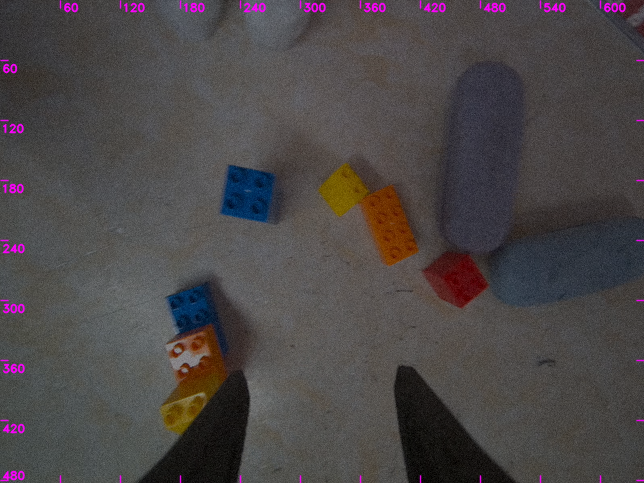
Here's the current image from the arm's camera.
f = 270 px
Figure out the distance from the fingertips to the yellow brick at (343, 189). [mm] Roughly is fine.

169

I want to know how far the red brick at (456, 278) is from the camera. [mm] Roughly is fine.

235

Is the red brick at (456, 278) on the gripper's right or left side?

right

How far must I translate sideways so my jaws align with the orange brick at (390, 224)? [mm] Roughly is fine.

right by 64

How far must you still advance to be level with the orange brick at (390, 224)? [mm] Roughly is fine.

167

